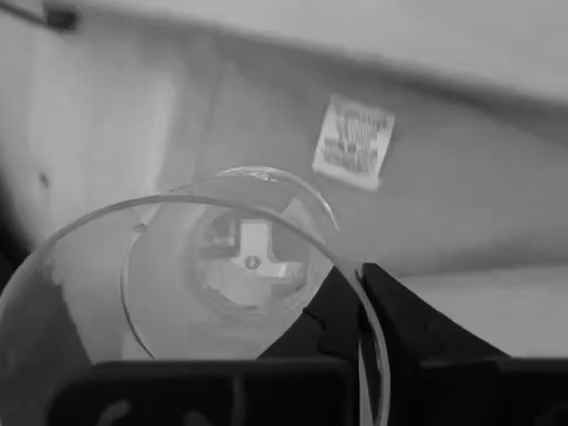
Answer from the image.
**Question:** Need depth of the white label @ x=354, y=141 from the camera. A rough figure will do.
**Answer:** The white label @ x=354, y=141 sits about 0.14 m away.

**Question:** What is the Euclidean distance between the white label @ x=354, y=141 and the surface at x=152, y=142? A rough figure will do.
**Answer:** Close to 0.08 m.

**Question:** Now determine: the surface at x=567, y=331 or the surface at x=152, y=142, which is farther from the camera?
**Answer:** Farther: the surface at x=152, y=142

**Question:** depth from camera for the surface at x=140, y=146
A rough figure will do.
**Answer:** The surface at x=140, y=146 sits about 0.16 m away.

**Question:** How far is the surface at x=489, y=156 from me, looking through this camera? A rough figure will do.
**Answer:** 0.14 m.

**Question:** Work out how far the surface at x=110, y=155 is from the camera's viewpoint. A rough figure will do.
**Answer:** Somewhere near 0.16 m.

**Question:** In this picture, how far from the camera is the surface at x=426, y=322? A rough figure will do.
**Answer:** 0.07 m from the camera.

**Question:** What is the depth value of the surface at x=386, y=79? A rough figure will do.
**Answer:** The depth is 0.14 m.

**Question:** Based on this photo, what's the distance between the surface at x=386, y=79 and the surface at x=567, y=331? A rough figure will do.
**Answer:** About 0.11 m.

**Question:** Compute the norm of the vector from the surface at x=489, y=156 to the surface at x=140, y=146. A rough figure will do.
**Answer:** Around 0.14 m.

